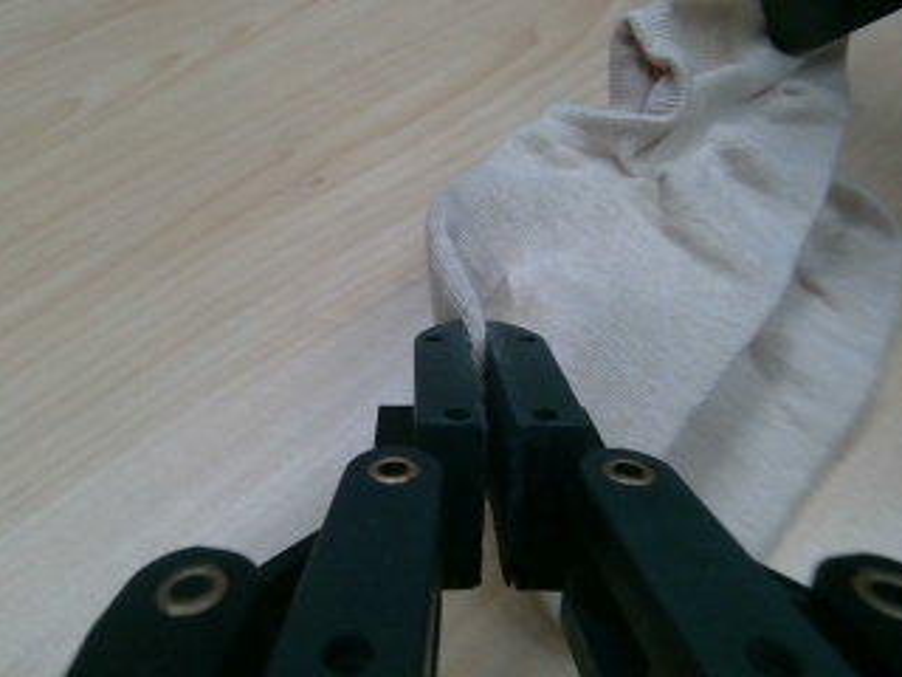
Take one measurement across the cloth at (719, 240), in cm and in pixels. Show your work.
Real size ~ 12.1 cm
Edge pixels: (546, 113), (880, 358)
Size in the image = sqrt((880 - 546)**2 + (358 - 113)**2) = 414 px
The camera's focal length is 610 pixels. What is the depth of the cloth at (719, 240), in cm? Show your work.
Distance = focal length * real size / size in the image = 610 * 12.1 / 414 = 17.8 cm
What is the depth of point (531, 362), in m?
0.096
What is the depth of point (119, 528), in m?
0.156
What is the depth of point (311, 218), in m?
0.216
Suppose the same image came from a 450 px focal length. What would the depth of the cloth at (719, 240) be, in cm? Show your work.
Distance = focal length * real size / size in the image = 450 * 12.1 / 414 = 13.2 cm
